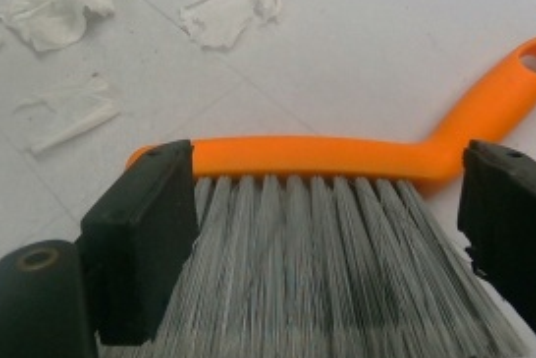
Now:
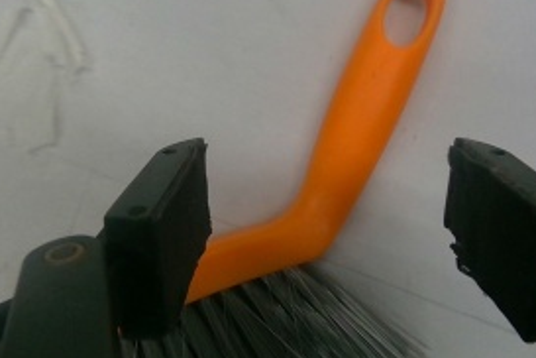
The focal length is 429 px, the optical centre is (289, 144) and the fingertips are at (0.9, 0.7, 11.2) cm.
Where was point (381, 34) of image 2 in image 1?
[516, 62]
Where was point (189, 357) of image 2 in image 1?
[277, 217]
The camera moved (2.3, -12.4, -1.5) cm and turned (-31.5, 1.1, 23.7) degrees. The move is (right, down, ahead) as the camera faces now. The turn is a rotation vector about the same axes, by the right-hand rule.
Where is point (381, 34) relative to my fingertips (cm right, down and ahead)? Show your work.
In image 1: (516, 62)
Lens distortion: small
With the camera's turn undone = (516, 62) rotated by (31.5, -1.1, -23.7) degrees = (463, -374)
Shift in y = -374 - 34 = -408 px
Pixels from centre = -374 - 144 = -518 px
Depth = (focal length * move down - pixels from centre * move ahead) / shift = (429 * (-12.4) - (-518) * (-1.5)) / (-408) = (-5319.6 - 777) / (-408) = -6096.6 / (-408) = 14.9 cm
Right of the camera = (x - centre x) * depth / focal length = (381 - 289) * 14.9 / 429 = 3.2 cm
Down from the camera = (y - centre y) * depth / focal length = (34 - 144) * 14.9 / 429 = -3.8 cm
From the fingertips = (right, down, depth) - fingertips = (3.2, -3.8, 14.9) - (0.9, 0.7, 11.2) = (2.3, -4.5, 3.7) cm
Between the fingers? no
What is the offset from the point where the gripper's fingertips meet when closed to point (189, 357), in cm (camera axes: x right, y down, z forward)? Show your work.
In image 1: (277, 217)
Lens distortion: small
With the camera's turn undone = (277, 217) rotated by (31.5, -1.1, -23.7) degrees = (249, -20)
Shift in y = -20 - 357 = -377 px
Pixels from centre = -20 - 144 = -164 px
Depth = (focal length * move down - pixels from centre * move ahead) / shift = (429 * (-12.4) - (-164) * (-1.5)) / (-377) = (-5319.6 - 246) / (-377) = -5565.6 / (-377) = 14.8 cm
Right of the camera = (x - centre x) * depth / focal length = (189 - 289) * 14.8 / 429 = -3.4 cm
Down from the camera = (y - centre y) * depth / focal length = (357 - 144) * 14.8 / 429 = 7.3 cm
From the fingertips = (right, down, depth) - fingertips = (-3.4, 7.3, 14.8) - (0.9, 0.7, 11.2) = (-4.3, 6.6, 3.6) cm
Between the fingers? no
